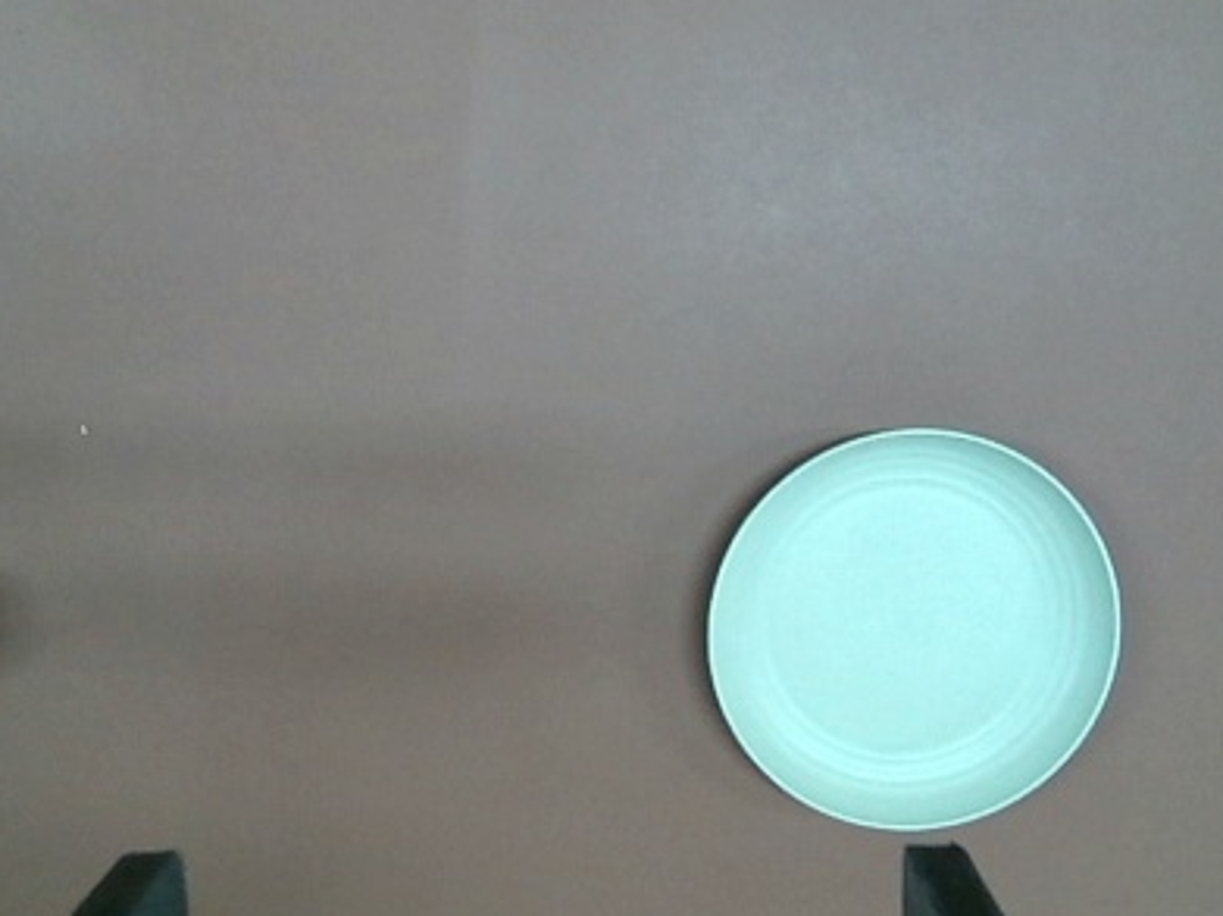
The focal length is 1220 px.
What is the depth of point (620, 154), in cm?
64.5
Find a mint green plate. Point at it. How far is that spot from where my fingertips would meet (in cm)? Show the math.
Where the fingertips would meet: pixel (547, 870), depth ≈ 16.4 cm
Mint green plate: pixel (914, 604), depth ≈ 66.8 cm
Ahead = object depth - fingertip depth = 66.8 - 16.4 = 50.4 cm
Right of the fingertips ≈ 17.0 cm
Down from the fingertips ≈ 3.7 cm
Distance = sqrt(ahead^2 + right^2 + down^2) = sqrt(50.4^2 + 17.0^2 + 3.7^2) = 53.3 cm
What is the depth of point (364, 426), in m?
0.666
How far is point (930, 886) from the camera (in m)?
0.136
